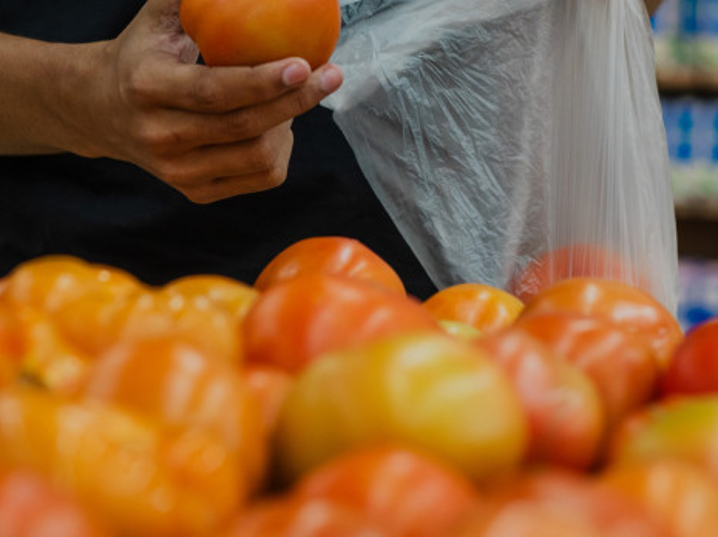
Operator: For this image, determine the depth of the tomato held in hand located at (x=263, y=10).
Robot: Approximately 889mm
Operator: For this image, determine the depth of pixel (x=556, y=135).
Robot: Approximately 1072mm
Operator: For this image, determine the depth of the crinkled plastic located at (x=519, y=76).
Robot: Approximately 1073mm
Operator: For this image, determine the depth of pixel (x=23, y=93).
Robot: Approximately 987mm
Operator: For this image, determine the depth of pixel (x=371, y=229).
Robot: Approximately 1138mm
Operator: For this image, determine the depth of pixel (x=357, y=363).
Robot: Approximately 649mm
